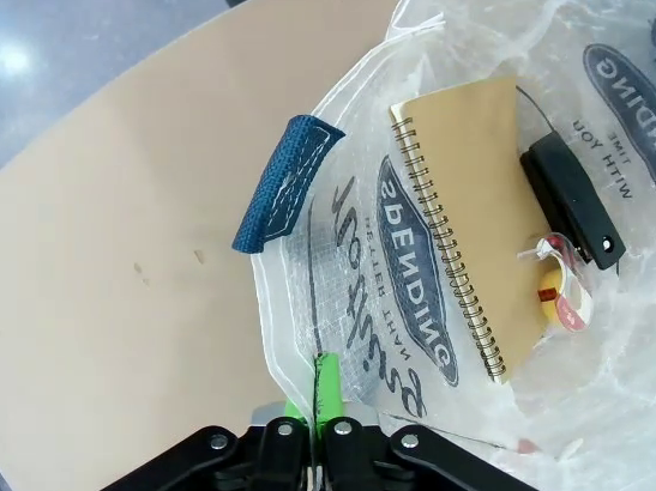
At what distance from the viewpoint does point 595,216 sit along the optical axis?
256 millimetres

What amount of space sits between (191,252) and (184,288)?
0.106ft

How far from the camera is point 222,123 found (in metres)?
0.375

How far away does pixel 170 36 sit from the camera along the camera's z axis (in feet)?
4.127

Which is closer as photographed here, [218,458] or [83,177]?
[218,458]

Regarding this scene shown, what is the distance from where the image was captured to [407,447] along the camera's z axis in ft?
0.316

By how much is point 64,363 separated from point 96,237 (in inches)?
5.01

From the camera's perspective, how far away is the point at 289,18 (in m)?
0.384

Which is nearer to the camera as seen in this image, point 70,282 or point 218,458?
point 218,458

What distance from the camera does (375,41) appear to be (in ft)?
1.277

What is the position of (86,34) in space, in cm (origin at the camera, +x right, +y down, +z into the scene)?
(-84.5, -75.4, 124.7)

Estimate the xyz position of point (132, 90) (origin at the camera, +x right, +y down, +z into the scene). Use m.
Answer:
(-0.186, -0.150, 0.370)

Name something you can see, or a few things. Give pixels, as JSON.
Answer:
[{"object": "small tape roll", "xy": [561, 297]}, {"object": "spiral notebook", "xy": [479, 217]}]

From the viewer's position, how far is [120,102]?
1.210 ft

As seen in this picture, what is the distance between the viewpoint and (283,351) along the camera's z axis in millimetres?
133

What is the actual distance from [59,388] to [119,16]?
54.79 inches

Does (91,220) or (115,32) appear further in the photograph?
(115,32)

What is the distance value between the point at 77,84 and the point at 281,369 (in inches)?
59.24
